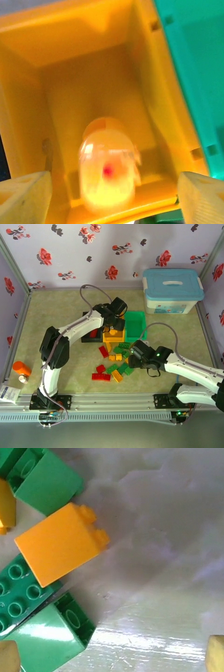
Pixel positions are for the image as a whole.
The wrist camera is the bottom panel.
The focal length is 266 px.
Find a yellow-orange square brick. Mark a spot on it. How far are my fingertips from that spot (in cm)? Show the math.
Where the fingertips would meet: pixel (112, 650), depth ≈ 9.3 cm
Yellow-orange square brick: pixel (61, 543), depth ≈ 14.3 cm
Forward = object depth - fingertip depth = 14.3 - 9.3 = 5.0 cm
Right of the fingertips ≈ -2.6 cm
Down from the fingertips ≈ -3.9 cm
Distance = √(forward² + right² + down²) = √(5.0² + (-2.6)² + (-3.9)²) = 6.9 cm
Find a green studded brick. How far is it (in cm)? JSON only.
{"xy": [51, 638], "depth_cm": 14.7}
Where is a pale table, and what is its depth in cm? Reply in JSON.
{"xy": [215, 506], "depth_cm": 16.2}
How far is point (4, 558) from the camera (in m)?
0.181
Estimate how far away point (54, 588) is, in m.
0.162
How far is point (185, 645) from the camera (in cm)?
16.8
